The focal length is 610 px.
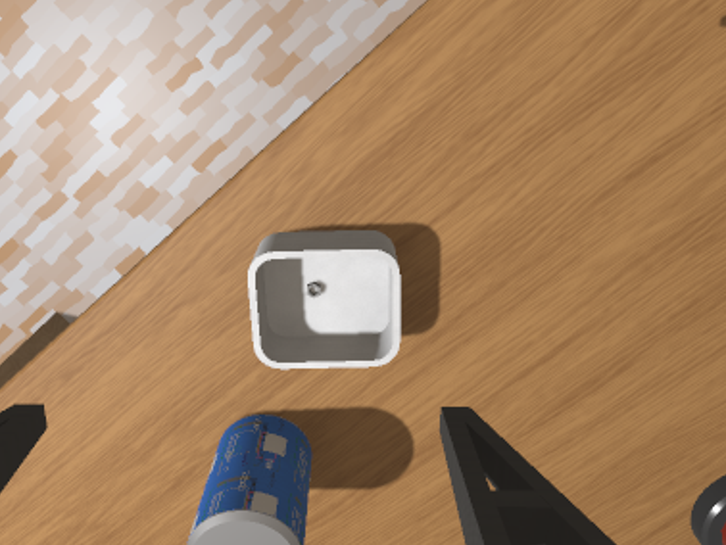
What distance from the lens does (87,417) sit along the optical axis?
476 mm

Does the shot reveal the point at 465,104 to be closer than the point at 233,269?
Yes

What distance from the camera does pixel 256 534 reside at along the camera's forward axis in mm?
380

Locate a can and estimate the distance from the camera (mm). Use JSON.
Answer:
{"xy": [252, 511], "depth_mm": 379}

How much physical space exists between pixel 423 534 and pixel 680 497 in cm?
21.3

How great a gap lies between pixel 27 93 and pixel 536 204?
38.49 inches

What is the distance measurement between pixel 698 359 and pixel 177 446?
40.6 centimetres

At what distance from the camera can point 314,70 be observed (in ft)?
3.424

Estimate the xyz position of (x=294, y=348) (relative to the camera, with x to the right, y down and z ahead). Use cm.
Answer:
(-4.8, 5.3, 43.4)

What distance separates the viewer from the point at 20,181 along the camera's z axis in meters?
1.101

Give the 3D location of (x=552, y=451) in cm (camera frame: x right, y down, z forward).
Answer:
(15.0, 14.3, 49.6)

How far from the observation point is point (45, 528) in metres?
0.514

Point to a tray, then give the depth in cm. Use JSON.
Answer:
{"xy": [338, 308], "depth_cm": 44.3}

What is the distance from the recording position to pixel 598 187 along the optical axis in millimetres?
418

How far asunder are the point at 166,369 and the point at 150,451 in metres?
0.077

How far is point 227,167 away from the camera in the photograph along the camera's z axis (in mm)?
1102

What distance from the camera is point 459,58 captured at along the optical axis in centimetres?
38.6

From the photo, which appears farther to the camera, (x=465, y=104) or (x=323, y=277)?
(x=323, y=277)
